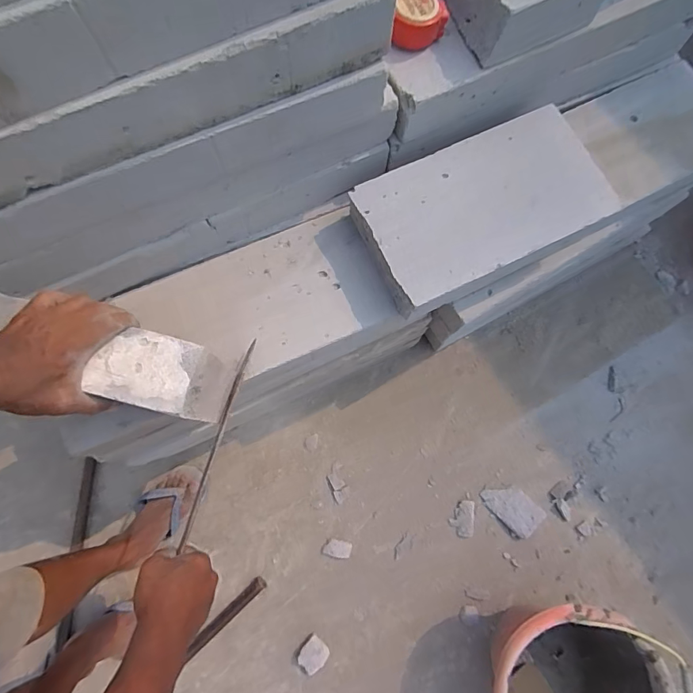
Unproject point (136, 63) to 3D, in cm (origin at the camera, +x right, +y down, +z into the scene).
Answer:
(-18.4, -24.8, 37.8)

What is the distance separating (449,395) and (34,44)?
0.894 meters

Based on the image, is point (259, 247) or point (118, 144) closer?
point (118, 144)

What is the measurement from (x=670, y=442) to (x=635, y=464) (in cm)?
10.7

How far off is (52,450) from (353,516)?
69.3 cm

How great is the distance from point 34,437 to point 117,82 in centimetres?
88.7

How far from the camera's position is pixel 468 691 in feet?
2.848

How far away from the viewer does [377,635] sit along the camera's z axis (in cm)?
89.1

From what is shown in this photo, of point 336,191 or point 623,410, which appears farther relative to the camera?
point 623,410

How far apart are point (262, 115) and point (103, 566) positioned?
2.546 feet

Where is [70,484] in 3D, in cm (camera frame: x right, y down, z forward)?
(-61.3, 30.7, 95.5)

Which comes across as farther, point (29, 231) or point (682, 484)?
point (682, 484)

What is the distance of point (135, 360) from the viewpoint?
16.83 inches

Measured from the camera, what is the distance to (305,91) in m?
0.478

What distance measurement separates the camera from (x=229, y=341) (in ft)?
2.089

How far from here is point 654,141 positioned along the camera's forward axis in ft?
2.440

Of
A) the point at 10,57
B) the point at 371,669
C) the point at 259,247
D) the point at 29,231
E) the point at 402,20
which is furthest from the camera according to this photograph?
the point at 371,669

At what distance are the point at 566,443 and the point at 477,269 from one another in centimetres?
61.3

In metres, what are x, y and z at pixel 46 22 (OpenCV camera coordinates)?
(-0.223, -0.241, 0.319)

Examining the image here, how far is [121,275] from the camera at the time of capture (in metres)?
0.610

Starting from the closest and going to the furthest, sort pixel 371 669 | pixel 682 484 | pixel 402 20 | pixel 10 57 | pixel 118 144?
pixel 10 57
pixel 118 144
pixel 402 20
pixel 371 669
pixel 682 484

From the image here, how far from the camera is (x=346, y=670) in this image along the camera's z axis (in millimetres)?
876

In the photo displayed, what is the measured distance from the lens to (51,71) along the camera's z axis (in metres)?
0.350
